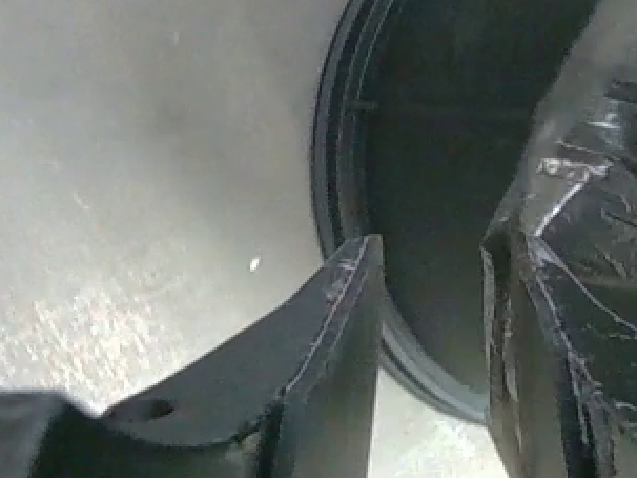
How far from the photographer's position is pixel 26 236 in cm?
25.3

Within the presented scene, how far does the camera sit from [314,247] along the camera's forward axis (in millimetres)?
293

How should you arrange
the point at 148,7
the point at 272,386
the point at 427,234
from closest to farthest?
the point at 272,386 < the point at 148,7 < the point at 427,234

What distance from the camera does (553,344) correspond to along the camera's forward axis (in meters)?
0.092

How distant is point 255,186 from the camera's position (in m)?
0.280

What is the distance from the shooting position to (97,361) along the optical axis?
0.268 m

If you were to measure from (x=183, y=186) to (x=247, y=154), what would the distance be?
23mm

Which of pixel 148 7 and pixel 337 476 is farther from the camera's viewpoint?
pixel 148 7

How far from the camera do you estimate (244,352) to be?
96 millimetres

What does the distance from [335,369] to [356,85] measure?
20.6 cm

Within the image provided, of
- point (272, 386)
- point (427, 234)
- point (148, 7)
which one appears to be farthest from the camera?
point (427, 234)

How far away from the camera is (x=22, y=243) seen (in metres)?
0.252

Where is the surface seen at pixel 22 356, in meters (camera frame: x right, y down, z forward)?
(-0.085, 0.033, 0.258)

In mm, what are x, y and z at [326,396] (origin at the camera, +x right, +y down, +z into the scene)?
(1, 16, 86)

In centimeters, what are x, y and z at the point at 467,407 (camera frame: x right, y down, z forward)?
(6.0, 6.6, 32.8)

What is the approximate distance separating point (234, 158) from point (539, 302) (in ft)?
0.593

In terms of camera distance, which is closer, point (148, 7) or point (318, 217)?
point (148, 7)

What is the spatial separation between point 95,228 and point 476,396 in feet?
0.521

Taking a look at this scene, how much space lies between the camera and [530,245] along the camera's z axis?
135 mm

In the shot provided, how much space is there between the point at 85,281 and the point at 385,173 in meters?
0.102

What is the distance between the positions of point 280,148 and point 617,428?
22.3cm

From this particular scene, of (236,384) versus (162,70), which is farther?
(162,70)

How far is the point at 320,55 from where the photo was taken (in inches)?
11.10
